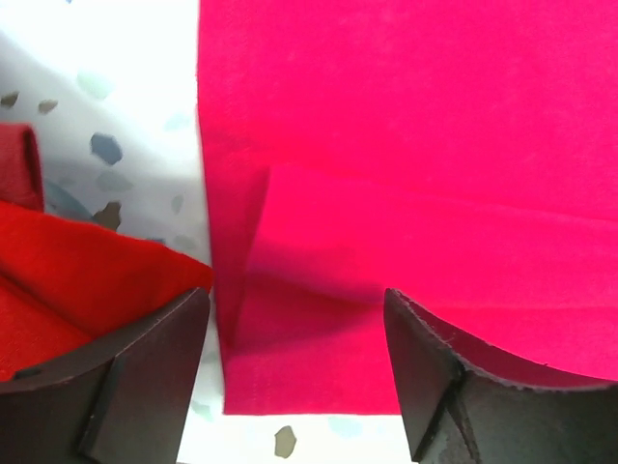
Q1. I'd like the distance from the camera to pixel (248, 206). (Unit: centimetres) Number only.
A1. 17.9

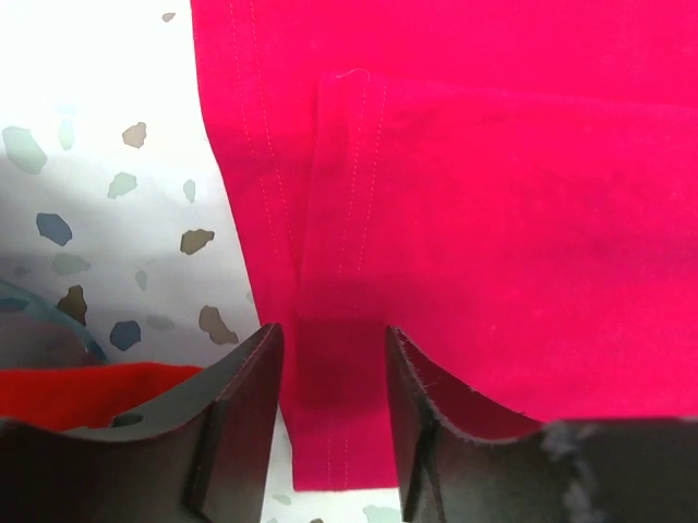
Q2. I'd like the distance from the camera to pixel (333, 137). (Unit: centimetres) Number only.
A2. 14.9

